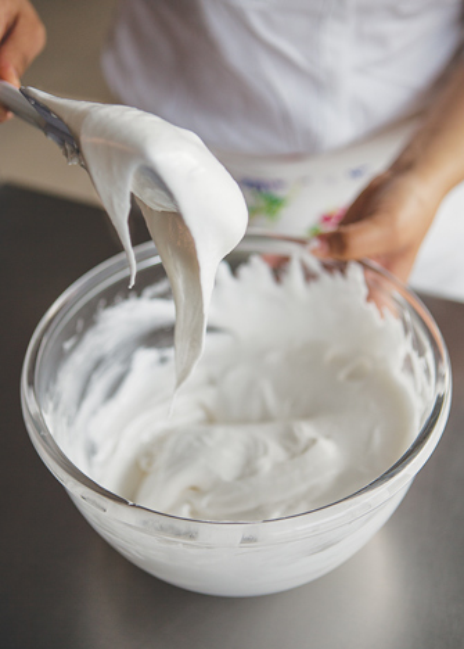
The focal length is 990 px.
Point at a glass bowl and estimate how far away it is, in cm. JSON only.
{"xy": [229, 541], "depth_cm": 47.2}
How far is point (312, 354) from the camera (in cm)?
64.6
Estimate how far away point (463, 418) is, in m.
0.607
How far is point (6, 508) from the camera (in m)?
0.574
